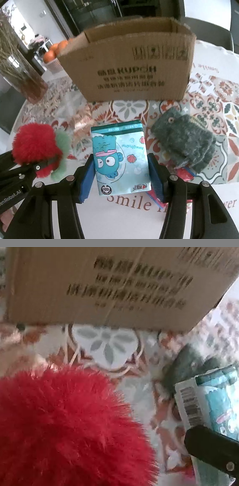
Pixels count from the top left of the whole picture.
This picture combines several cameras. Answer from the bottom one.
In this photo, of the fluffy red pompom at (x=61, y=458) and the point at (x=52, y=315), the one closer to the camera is the fluffy red pompom at (x=61, y=458).
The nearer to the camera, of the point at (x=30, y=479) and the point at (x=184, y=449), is the point at (x=30, y=479).
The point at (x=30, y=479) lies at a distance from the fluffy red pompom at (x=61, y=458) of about 1.0 cm.
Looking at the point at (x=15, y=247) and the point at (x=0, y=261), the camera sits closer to the point at (x=15, y=247).
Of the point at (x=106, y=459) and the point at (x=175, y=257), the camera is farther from the point at (x=175, y=257).
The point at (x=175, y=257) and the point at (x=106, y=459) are 19.3 cm apart.
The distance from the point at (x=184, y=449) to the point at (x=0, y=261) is 30.8 cm.
